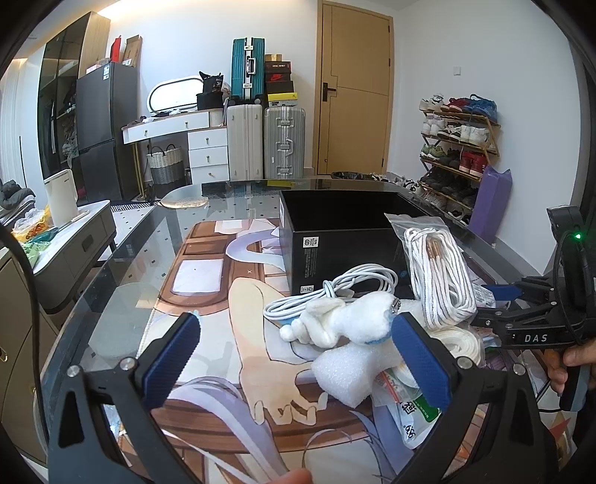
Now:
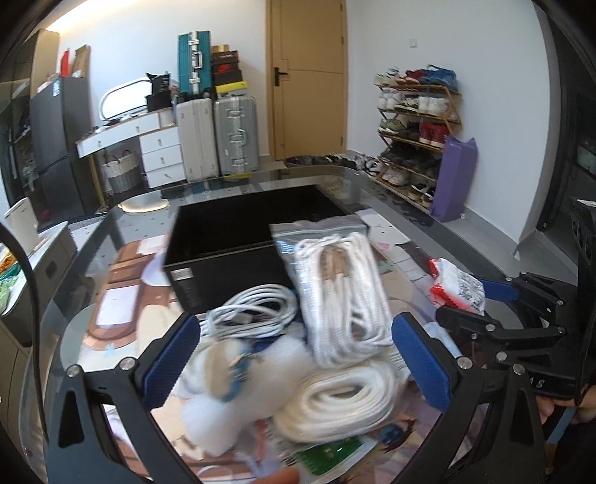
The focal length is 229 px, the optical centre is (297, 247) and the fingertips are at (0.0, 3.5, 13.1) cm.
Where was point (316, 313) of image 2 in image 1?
[426, 283]
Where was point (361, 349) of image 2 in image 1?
[457, 313]
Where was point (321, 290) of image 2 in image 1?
[428, 266]
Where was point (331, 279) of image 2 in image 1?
[433, 259]
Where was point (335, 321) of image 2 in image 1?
[439, 290]
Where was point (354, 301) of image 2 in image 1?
[449, 277]
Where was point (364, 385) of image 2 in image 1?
[456, 343]
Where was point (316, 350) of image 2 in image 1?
[426, 311]
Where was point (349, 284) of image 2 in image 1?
[445, 264]
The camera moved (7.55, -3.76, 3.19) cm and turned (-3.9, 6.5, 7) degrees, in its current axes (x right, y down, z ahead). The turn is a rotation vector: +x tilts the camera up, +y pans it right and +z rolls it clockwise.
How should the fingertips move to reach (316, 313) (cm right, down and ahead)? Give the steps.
Same point in image 1: (426, 283)
Lens distortion: too large to triangulate
Estimated depth ≈ 14.2 cm
Right of the camera = (x − centre x) × depth ÷ focal length = (316 − 297) × 14.2 ÷ 229 = 1.2 cm
Down from the camera = (y − centre y) × depth ÷ focal length = (313 − 247) × 14.2 ÷ 229 = 4.1 cm
From the fingertips = (right, down, depth) − fingertips = (1.2, 4.1, 14.2) − (0.0, 3.5, 13.1) = (1.2, 0.6, 1.1) cm
Would the fingertips close on that exact spot? maybe
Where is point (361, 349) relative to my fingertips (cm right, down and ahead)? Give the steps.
Same point in image 1: (457, 313)
Lens distortion: large, but it has little effect on this depth
Without the rotation = (457, 313) rotated by (3.9, -6.5, -7) degrees = (424, 276)
Disparity in y = 276 − 349 = -73 px
Pixels from centre = 276 − 247 = 29 px
Depth = (focal length × move down − pixels from centre × move ahead) ÷ disparity = (229 × (-3.76) − 29 × 3.19) ÷ (-73) = (-861.04 − 92.51) ÷ (-73) = -953.55 ÷ (-73) = 13.1 cm
Right of the camera ≈ 4.1 cm
Down from the camera ≈ 6.4 cm
From the fingertips = (right, down, depth) − fingertips = (4.1, 6.4, 13.1) − (0.0, 3.5, 13.1) = (4.1, 2.9, 0.0) cm
Would the fingertips close on that exact spot? no
